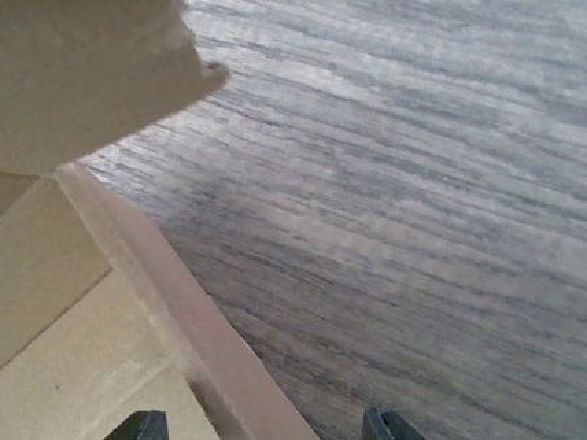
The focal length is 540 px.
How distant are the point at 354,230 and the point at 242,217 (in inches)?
1.35

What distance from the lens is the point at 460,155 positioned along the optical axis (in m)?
0.154

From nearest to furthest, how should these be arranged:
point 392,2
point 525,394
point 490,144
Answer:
point 525,394, point 490,144, point 392,2

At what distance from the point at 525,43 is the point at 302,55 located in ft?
0.214

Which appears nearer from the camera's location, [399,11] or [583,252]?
[583,252]

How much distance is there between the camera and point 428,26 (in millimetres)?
168

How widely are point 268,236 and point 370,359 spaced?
0.151 feet

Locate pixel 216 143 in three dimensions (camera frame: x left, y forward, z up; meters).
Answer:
(0.025, 0.172, 0.024)

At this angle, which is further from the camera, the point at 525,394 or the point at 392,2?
the point at 392,2

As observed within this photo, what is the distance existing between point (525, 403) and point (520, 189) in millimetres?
55

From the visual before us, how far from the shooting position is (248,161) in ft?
0.551

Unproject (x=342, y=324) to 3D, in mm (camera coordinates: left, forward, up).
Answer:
(-13, 147, -29)

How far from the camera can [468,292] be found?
14.2 centimetres

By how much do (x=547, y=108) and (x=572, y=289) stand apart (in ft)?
0.165

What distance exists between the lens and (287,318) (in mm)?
150

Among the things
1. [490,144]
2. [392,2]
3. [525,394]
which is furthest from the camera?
[392,2]

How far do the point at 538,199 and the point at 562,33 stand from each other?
0.050m

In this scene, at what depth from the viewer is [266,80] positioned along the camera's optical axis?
0.575 feet

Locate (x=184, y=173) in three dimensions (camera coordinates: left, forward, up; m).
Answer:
(0.035, 0.172, 0.015)

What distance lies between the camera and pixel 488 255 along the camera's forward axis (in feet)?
0.473

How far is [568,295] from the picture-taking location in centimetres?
13.7

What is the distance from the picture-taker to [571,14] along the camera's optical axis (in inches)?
6.28

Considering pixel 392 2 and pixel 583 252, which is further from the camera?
pixel 392 2
